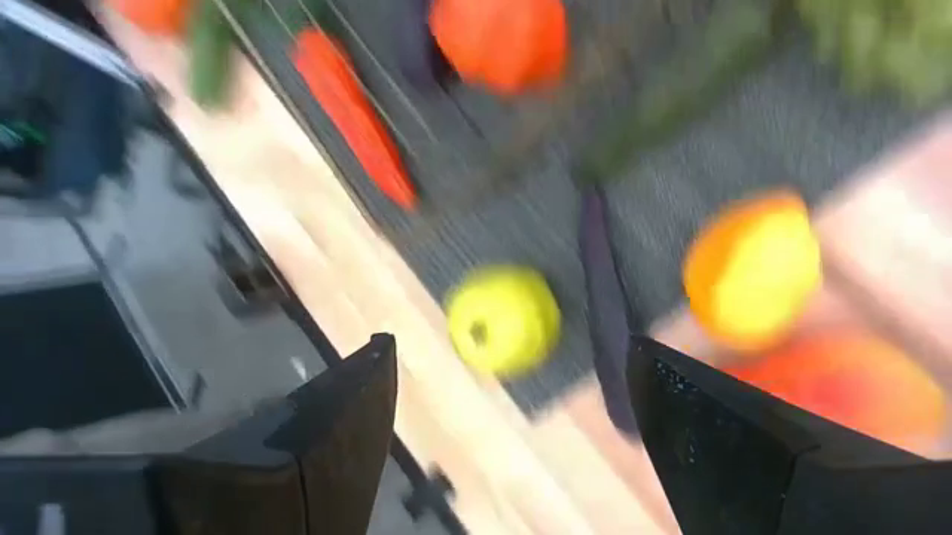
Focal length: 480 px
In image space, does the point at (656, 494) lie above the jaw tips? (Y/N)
N
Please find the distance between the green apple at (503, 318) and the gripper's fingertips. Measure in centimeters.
~17.9 cm
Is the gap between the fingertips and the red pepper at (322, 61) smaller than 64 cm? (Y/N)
Y
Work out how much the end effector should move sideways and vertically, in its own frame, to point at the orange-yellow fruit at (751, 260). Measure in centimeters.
right by 12.7 cm; down by 2.2 cm
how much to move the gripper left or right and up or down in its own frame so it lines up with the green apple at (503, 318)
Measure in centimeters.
right by 0.9 cm; down by 7.2 cm
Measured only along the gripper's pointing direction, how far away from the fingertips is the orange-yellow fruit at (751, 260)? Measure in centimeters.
~12.6 cm
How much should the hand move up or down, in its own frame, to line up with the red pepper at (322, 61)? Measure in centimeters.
up by 7.6 cm
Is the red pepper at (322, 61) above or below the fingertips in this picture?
above
